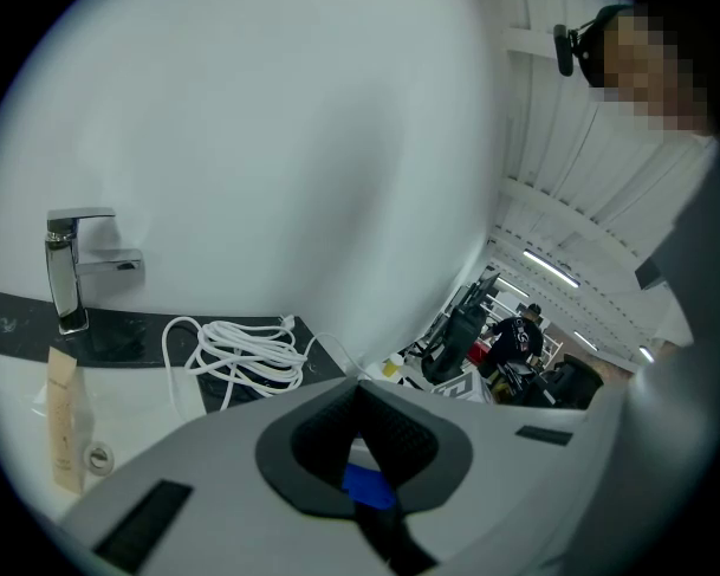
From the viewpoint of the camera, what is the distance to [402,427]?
65 mm

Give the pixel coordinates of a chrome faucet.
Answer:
[73,265]

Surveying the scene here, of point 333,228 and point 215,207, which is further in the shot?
point 333,228

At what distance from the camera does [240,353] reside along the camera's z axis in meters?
0.286

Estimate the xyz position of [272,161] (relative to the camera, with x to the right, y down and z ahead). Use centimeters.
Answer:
(-16.3, -23.6, 27.3)

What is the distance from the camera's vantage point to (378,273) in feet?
2.627

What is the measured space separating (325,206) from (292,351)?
0.345m

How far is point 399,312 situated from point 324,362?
1.069 m

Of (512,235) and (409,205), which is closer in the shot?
(409,205)

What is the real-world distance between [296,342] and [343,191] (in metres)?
0.397

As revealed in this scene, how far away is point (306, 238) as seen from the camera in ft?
1.391

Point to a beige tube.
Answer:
(59, 419)

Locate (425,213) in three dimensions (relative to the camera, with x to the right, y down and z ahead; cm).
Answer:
(31.4, -36.1, 79.9)

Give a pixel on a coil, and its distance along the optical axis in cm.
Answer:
[246,351], 29.9 cm

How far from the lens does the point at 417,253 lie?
3.299 feet

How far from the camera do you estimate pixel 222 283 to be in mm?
323

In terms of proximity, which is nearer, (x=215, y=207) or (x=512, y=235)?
(x=215, y=207)

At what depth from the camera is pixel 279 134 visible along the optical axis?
0.250 meters

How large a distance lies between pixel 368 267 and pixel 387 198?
0.276 metres

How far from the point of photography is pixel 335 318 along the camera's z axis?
2.453ft
